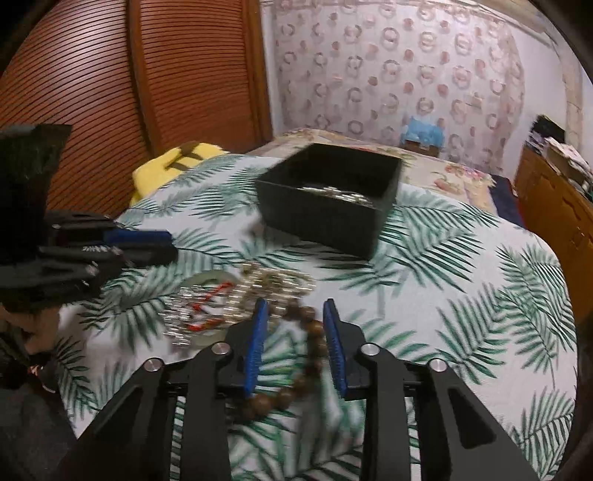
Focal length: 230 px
Compared with the point at (360, 355), the point at (298, 358) is farther from the lens by 6.9 centimetres.
Depth comparison of the point at (471, 264) and the point at (295, 361): the farther is the point at (471, 264).
Between the point at (398, 322) and the point at (295, 199), the one lying at greater depth is the point at (295, 199).
